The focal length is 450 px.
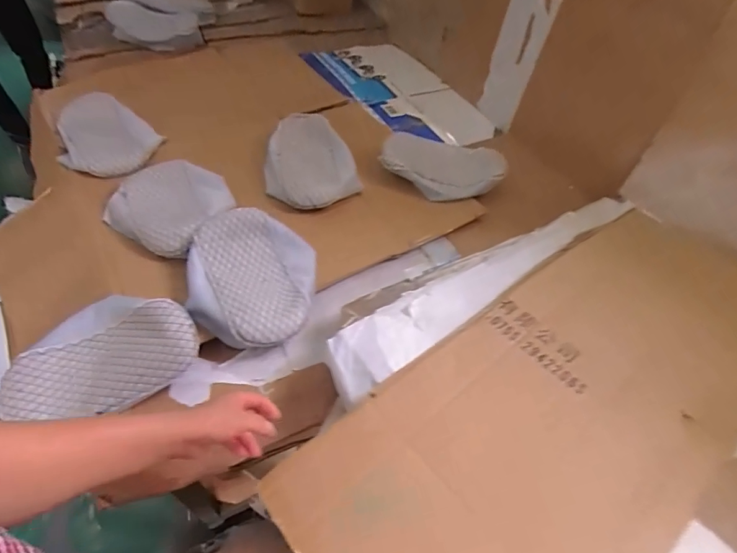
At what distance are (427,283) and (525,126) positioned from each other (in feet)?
2.454

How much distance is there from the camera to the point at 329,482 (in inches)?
22.38

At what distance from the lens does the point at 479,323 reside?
28.09 inches

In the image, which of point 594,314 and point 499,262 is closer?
point 594,314

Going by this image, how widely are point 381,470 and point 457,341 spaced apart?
0.735 ft

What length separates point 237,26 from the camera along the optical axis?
5.652 feet

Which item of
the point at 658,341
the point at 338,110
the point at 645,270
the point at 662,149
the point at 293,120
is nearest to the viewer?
the point at 658,341

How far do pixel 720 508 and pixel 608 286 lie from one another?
34.8 cm

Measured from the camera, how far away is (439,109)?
56.12 inches

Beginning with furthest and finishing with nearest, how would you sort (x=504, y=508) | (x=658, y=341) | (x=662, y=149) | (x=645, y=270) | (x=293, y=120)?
(x=293, y=120), (x=662, y=149), (x=645, y=270), (x=658, y=341), (x=504, y=508)

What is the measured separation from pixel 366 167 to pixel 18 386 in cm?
79.1

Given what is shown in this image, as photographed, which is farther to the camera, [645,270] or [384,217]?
[384,217]

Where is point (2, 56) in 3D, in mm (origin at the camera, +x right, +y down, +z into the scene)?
(-1487, -894, 1810)

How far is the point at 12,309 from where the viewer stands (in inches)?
45.78

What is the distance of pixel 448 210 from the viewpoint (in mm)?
1069

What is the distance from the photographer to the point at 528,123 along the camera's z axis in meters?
1.300

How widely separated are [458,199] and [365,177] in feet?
0.765

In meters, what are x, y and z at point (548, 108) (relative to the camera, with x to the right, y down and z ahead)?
(0.508, -0.473, 1.255)

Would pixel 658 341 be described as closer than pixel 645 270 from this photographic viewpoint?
Yes

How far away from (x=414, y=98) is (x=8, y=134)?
188.4 cm

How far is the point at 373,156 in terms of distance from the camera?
1.072 metres

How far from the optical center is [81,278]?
1.161 m

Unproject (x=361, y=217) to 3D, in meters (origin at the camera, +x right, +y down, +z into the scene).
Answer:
(-0.015, -0.136, 1.034)
